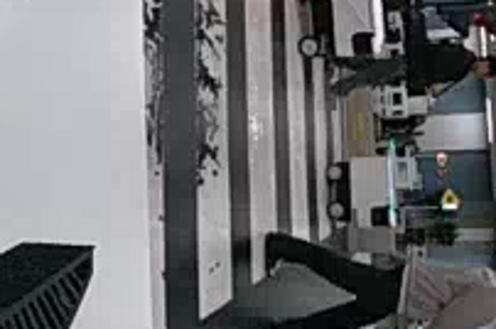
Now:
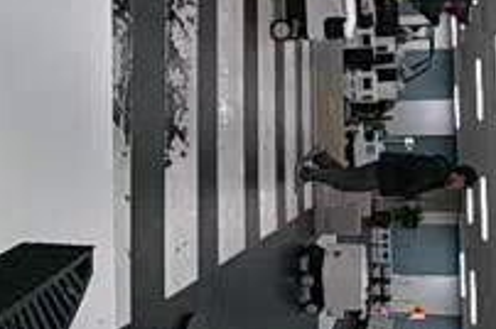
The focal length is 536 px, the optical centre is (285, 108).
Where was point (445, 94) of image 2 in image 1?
[477, 108]
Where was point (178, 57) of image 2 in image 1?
[207, 76]
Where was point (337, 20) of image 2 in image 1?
[365, 36]
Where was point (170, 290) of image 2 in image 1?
[205, 311]
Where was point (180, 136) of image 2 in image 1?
[211, 155]
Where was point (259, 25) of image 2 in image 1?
[287, 43]
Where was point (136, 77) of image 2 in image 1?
[166, 97]
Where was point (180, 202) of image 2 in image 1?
[212, 222]
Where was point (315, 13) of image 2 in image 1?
[342, 29]
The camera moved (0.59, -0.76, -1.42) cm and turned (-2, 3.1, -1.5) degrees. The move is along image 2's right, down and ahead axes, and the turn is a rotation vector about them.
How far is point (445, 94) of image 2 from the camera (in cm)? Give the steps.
Match in image 1: (477, 108)
Lens distortion: small
Corrected for the turn = (477, 108) rotated by (2, -3.1, 1.5) degrees = (445, 94)
Shift in x = 445 - 445 = 0 px, too small to triangulate
Depth by eye ≈ 1281.8 cm
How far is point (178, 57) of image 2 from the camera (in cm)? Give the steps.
Match in image 1: (207, 76)
Lens distortion: small
Corrected for the turn = (207, 76) rotated by (2, -3.1, 1.5) degrees = (178, 54)
Shift in y = 54 - 57 = -3 px, too small to triangulate
Depth by eye ≈ 272.6 cm
